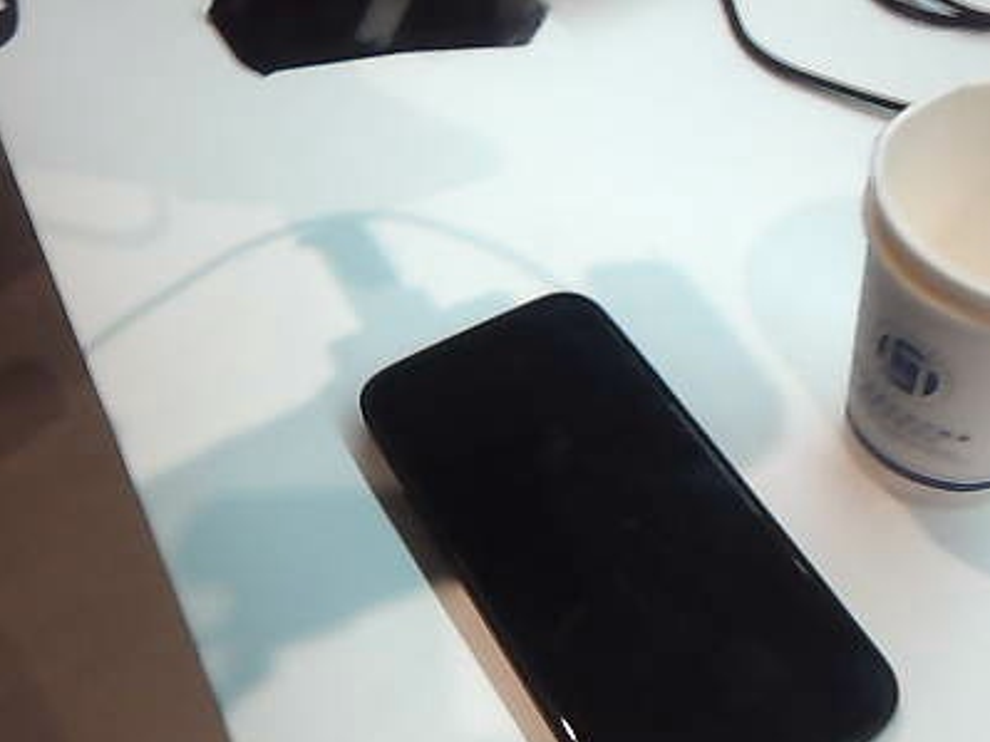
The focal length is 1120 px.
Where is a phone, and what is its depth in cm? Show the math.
Position in the image: (624, 564)
Opposite edges: (474, 653), (745, 481)
Span in the image = √((745 - 474)² + (653 - 481)²) = 321 px
Real span ≈ 8.8 cm
Distance from the camera = focal length × real span / span in the image = 1120 × 8.8 / 321 = 30.7 cm
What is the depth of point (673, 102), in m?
0.415
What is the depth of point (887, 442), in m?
0.309
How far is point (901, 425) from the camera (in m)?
0.297
